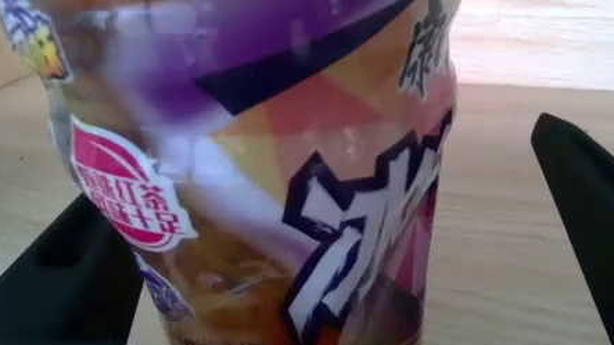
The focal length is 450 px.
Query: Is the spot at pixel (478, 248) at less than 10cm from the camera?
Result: No.
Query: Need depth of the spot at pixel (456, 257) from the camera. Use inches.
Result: 9.1
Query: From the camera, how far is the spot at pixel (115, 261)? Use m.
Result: 0.085
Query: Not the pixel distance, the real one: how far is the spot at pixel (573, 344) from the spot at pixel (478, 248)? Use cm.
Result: 6.1
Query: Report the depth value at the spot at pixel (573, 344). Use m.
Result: 0.187
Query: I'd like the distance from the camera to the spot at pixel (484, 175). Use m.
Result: 0.276
